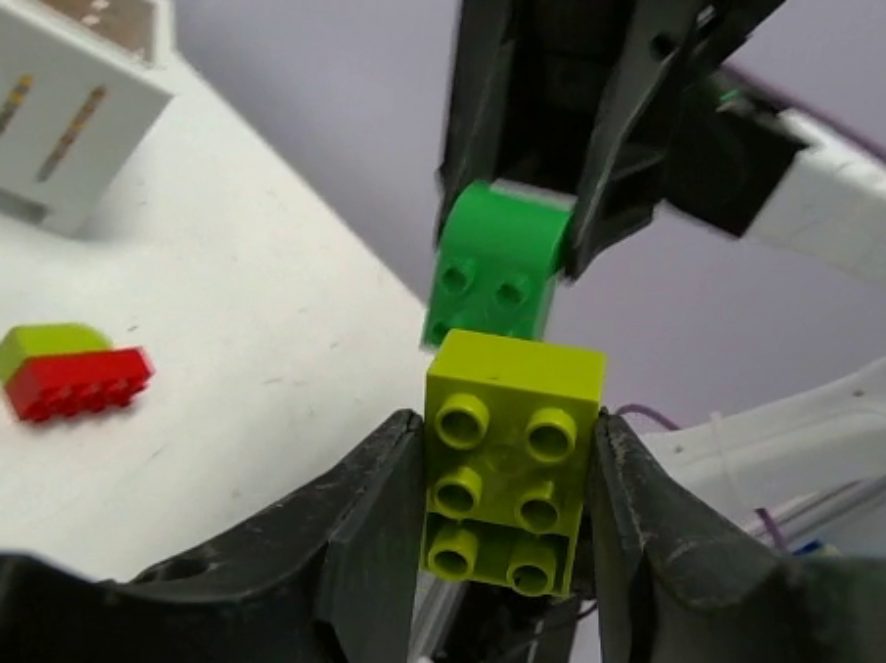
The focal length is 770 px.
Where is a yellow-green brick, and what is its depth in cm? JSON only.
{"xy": [32, 341], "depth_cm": 39.2}
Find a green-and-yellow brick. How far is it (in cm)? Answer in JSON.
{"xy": [509, 403], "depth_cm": 13.5}
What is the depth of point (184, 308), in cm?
52.6
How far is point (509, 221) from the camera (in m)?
0.213
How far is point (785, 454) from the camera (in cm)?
48.5
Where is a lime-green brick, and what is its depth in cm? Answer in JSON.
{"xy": [501, 239], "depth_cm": 21.0}
